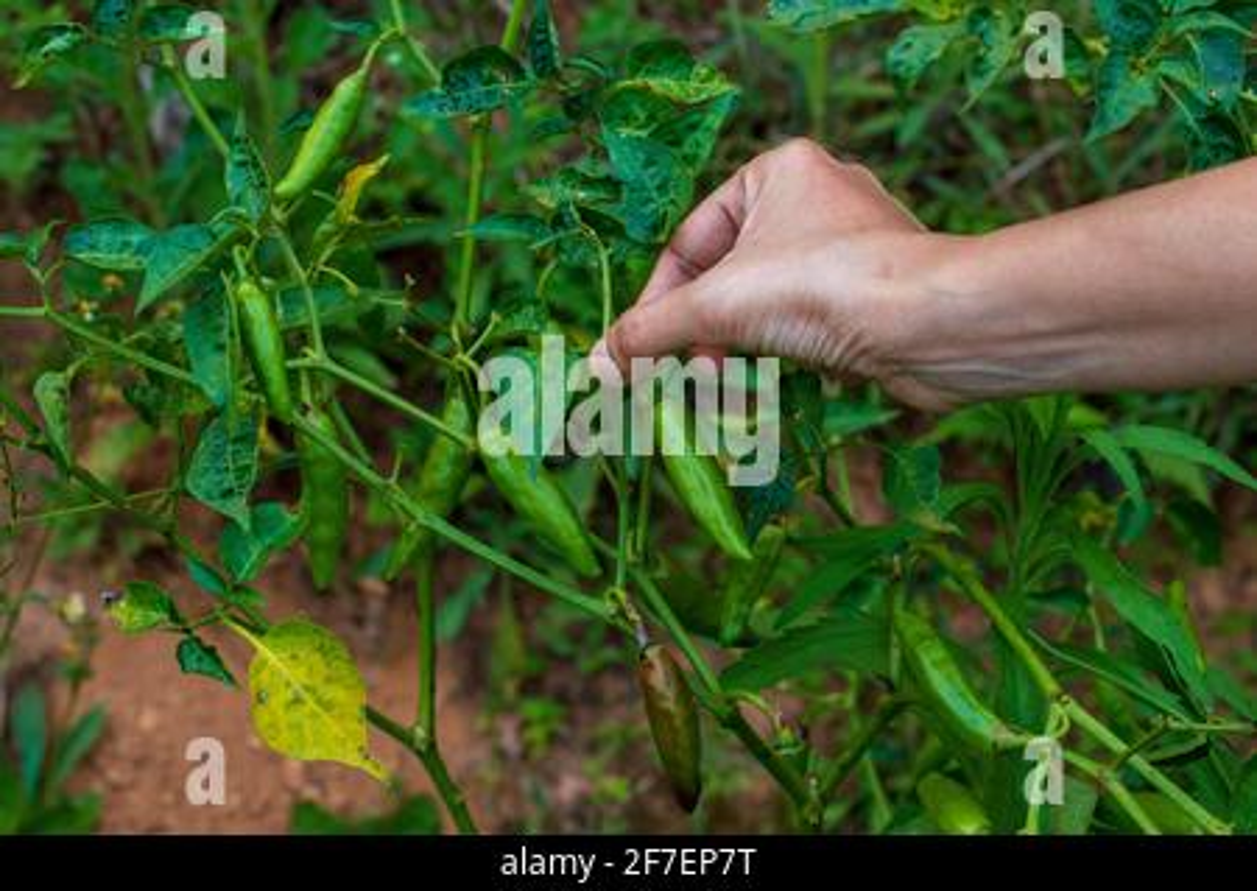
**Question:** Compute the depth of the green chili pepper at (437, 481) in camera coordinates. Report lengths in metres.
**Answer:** About 1.209 metres.

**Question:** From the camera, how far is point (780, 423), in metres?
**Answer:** About 1.181 metres.

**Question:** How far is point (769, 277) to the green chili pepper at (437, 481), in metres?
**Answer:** About 0.180 metres.

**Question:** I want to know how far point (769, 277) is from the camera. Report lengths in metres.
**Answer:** About 1.119 metres.

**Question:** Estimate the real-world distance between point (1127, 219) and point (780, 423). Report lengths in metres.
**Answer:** About 0.184 metres.

